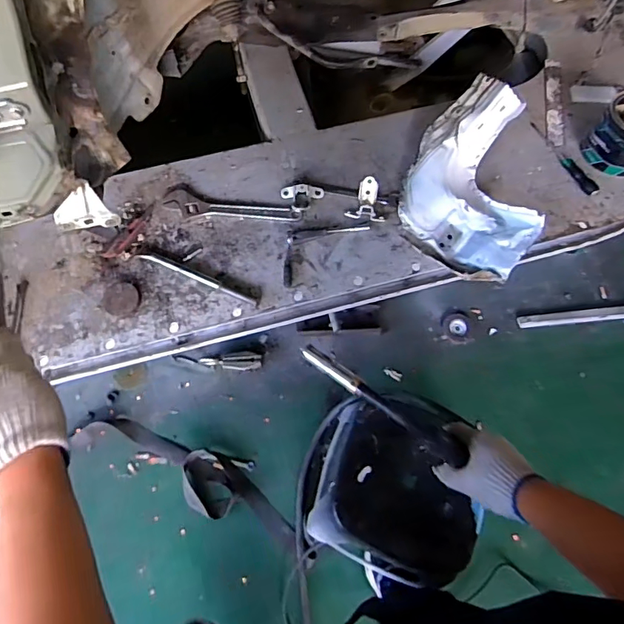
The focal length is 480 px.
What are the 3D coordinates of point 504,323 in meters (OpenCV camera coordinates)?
(0.629, 0.021, 1.655)

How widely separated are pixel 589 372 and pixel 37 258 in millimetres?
1635

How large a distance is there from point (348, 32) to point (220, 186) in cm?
49.9

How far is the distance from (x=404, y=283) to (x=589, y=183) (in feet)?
1.77

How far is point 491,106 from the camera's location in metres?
1.18

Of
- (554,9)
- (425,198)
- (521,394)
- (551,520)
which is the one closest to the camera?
(551,520)

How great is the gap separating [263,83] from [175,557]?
1.36 m

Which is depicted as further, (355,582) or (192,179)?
(355,582)

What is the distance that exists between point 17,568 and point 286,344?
1.26m

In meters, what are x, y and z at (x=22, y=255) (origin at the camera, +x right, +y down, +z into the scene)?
(-0.724, -0.147, 1.157)

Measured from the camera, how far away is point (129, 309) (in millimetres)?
1098

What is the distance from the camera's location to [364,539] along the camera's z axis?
104.8 centimetres

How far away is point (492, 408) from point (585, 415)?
26.8 centimetres

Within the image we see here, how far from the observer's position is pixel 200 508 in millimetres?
1447

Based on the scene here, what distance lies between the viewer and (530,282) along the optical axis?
5.464ft

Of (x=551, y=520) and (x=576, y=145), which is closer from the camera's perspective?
(x=551, y=520)

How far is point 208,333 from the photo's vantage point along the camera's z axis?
3.991 feet

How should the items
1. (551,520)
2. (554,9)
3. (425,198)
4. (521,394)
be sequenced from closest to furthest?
(551,520) < (554,9) < (425,198) < (521,394)

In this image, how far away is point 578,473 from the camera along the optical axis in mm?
1565

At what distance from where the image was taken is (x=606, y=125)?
1181 millimetres

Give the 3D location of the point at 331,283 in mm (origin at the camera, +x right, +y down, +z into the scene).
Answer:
(44, -77, 1139)

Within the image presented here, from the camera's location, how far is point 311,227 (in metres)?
1.18

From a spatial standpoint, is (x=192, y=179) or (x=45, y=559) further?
(x=192, y=179)
